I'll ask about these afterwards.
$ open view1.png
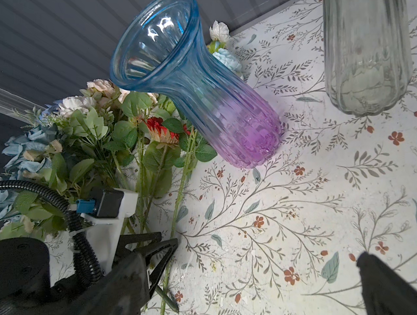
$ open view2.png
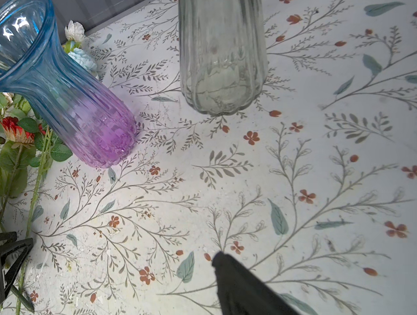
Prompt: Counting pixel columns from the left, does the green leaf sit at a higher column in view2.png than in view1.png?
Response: no

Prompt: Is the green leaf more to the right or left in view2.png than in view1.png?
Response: left

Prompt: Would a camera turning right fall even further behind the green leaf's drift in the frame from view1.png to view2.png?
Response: yes

